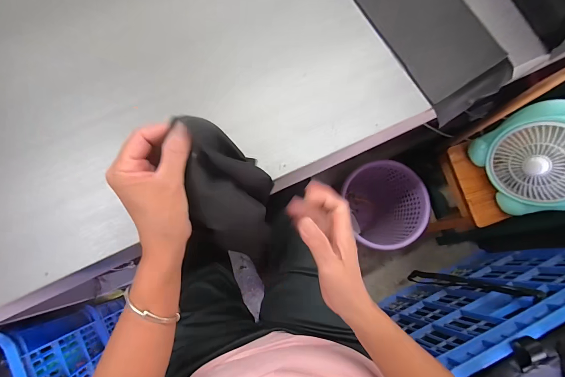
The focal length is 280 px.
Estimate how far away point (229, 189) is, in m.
0.255
